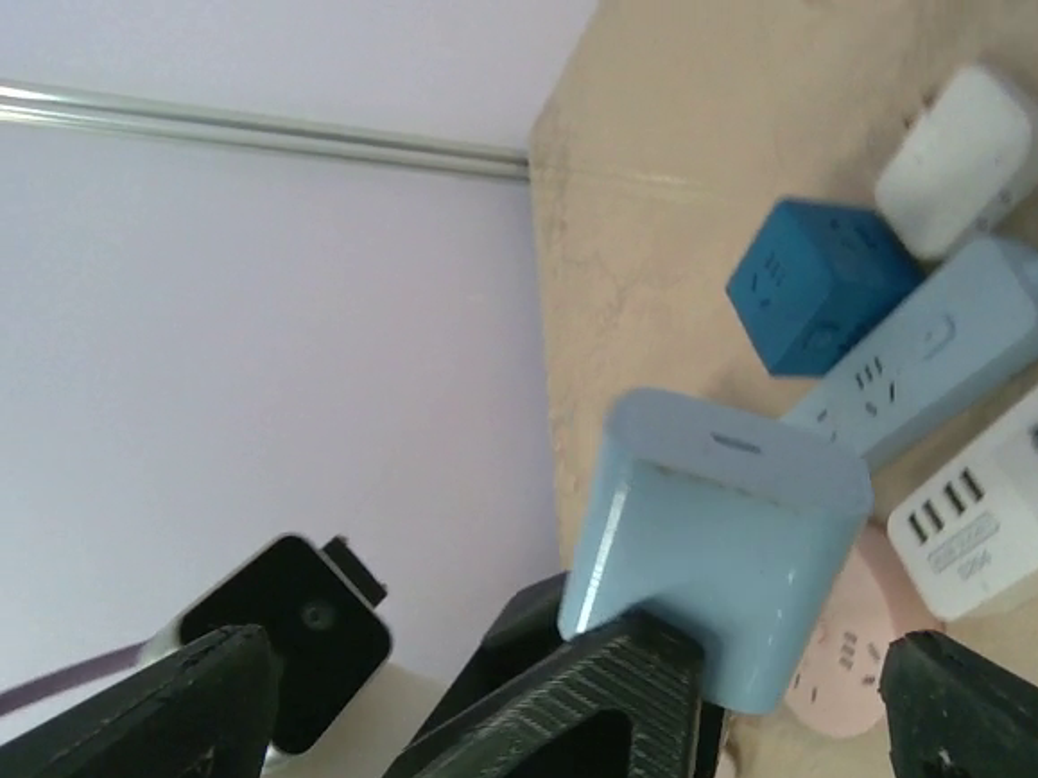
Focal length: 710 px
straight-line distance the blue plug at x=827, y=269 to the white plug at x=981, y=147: 7.1 cm
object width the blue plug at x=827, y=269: 7.9 cm
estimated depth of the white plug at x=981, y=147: 26.8 cm
